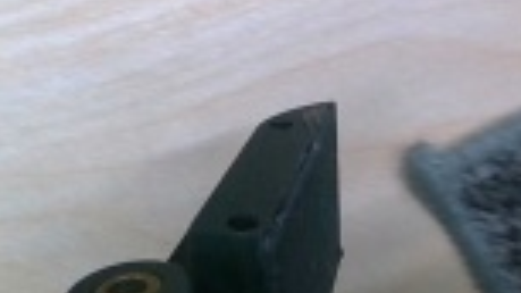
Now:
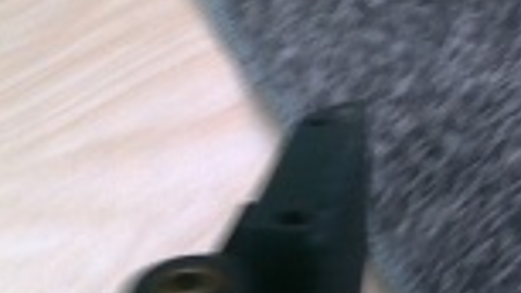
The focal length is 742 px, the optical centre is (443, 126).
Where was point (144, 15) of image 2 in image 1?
out of view
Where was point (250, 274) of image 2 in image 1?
on the gripper
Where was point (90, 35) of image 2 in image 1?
out of view
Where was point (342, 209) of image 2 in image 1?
on the gripper
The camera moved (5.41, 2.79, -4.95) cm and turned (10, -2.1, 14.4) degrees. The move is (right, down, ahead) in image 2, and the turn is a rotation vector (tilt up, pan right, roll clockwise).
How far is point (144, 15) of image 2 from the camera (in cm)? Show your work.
In image 1: out of view, so can't triangulate
Estimated depth ≈ 19.0 cm
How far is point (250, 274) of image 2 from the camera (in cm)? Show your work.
In image 1: it moves with the camera, so can't triangulate
Estimated depth ≈ 7.5 cm
